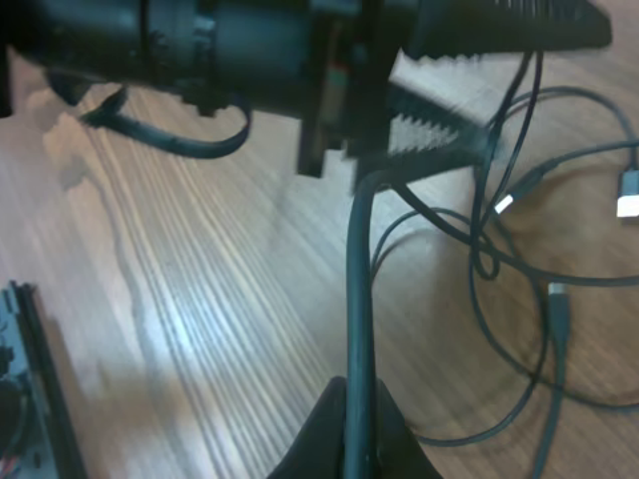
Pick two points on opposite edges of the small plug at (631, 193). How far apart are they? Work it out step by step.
Physical size ≈ 2.9 cm
Edge pixels: (631, 170), (631, 217)
Size in pixels = 217 − 170 = 47 px
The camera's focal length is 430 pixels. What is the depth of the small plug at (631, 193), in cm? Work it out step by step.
Depth = focal length × physical size ÷ size in pixels = 430 × 2.9 ÷ 47 = 26.5 cm
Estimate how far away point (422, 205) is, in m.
0.316
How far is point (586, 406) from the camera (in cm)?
24.0
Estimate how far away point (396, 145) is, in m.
0.208
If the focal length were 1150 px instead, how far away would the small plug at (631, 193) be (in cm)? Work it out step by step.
Depth = focal length × physical size ÷ size in pixels = 1150 × 2.9 ÷ 47 = 71.0 cm
